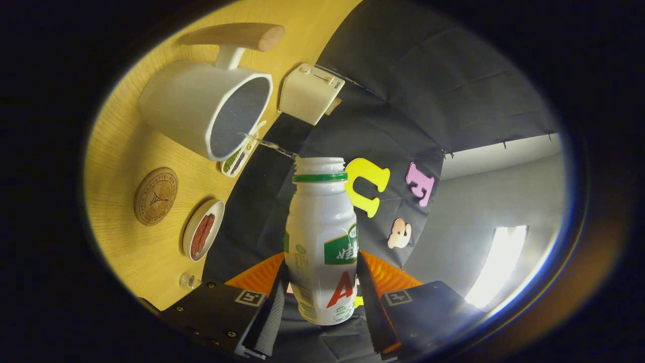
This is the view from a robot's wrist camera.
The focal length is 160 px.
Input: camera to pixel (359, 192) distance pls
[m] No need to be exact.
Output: Around 0.93 m.
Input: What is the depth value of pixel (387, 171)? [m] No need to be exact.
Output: Around 1.03 m.
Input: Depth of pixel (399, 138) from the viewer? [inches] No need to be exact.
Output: The camera is 44 in from pixel (399, 138).
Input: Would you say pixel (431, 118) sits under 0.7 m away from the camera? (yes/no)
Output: No
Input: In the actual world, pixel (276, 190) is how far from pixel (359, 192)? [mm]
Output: I get 462 mm.
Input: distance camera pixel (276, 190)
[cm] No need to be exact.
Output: 75 cm from the camera.
